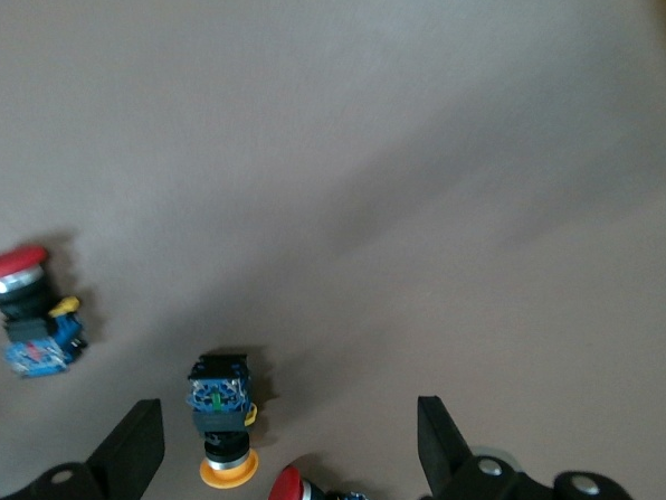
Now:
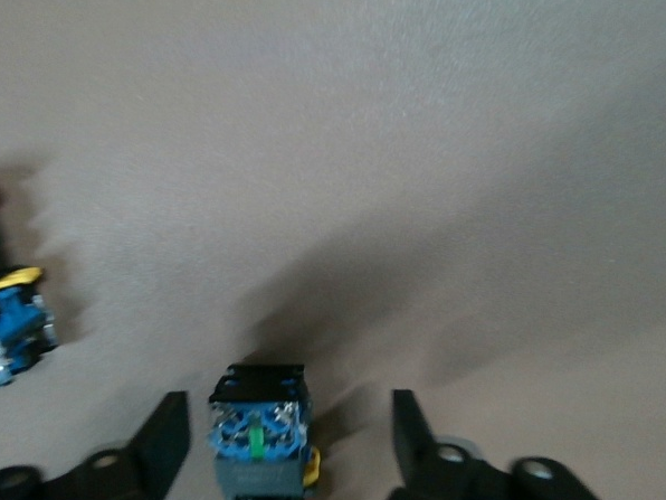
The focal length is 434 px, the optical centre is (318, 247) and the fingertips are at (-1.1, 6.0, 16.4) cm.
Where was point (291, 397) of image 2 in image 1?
[236, 375]
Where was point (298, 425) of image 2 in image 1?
[240, 392]
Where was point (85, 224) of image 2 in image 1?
[104, 271]
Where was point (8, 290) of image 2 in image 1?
[61, 314]
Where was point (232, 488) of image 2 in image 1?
[203, 427]
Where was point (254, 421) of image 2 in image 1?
[214, 389]
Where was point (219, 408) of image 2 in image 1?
[193, 383]
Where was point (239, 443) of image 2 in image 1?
[206, 402]
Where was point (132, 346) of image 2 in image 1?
[137, 343]
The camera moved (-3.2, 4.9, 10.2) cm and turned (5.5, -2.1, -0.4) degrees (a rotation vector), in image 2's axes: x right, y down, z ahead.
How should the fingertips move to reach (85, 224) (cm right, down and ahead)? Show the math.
Match in image 1: (104, 271)
Lens distortion: small
With the camera's turn undone = (104, 271) rotated by (-5.5, 2.1, 0.4) degrees = (121, 311)
Parallax in y = 311 - 224 = 87 px
Pixels from centre = 311 - 247 = 64 px
Depth = (focal length × move down - pixels from centre × move ahead) / parallax = (434 × 4.9 - 64 × 10.2) / 87 = (2126.6 - 652.8) / 87 = 1473.8 / 87 = 16.9 cm
Right of the camera = (x - centre x) × depth / focal length = (85 - 318) × 16.9 / 434 = -9.1 cm
Down from the camera = (y - centre y) × depth / focal length = (224 - 247) × 16.9 / 434 = -0.9 cm
Offset = (right, down, depth) - fingertips = (-9.1, -0.9, 16.9) - (-1.1, 6.0, 16.4) = (-8.0, -6.9, 0.5) cm
If I closed now, would that point be between the fingertips? no
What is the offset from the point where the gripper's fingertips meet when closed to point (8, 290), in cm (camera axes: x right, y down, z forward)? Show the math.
Match in image 1: (61, 314)
Lens distortion: small
With the camera's turn undone = (61, 314) rotated by (-5.5, 2.1, 0.4) degrees = (77, 354)
Parallax in x = 77 - 8 = 69 px
Pixels from centre = 77 - 318 = -241 px
Depth = (focal length × move right - pixels from centre × move ahead) / parallax = (434 × (-3.2) - (-241) × 10.2) / 69 = (-1388.8 - (-2458.2)) / 69 = 1069.4 / 69 = 15.5 cm
Right of the camera = (x - centre x) × depth / focal length = (8 - 318) × 15.5 / 434 = -11.1 cm
Down from the camera = (y - centre y) × depth / focal length = (290 - 247) × 15.5 / 434 = 1.5 cm
Offset = (right, down, depth) - fingertips = (-11.1, 1.5, 15.5) - (-1.1, 6.0, 16.4) = (-10.0, -4.5, -0.9) cm
If I closed now, would that point be between the fingertips? no
